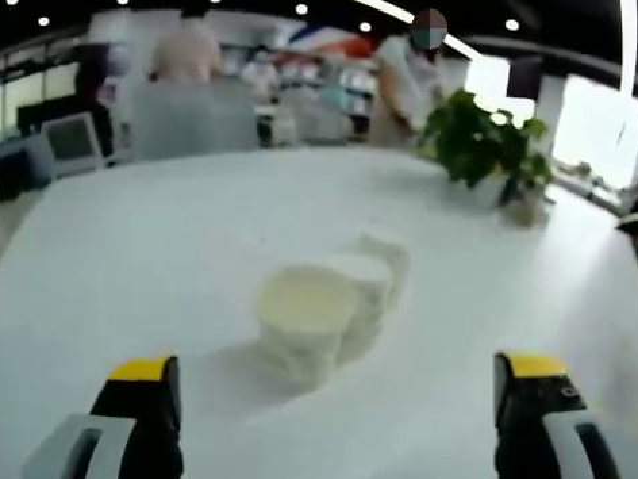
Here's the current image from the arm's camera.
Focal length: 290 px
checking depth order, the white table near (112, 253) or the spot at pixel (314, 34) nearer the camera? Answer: The white table near (112, 253)
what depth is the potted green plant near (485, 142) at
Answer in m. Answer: 0.562 m
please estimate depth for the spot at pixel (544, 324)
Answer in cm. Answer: 29.5 cm
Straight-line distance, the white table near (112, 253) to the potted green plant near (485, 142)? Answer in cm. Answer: 76.1 cm
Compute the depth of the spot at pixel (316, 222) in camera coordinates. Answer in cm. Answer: 49.7 cm
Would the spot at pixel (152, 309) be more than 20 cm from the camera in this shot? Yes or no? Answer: Yes
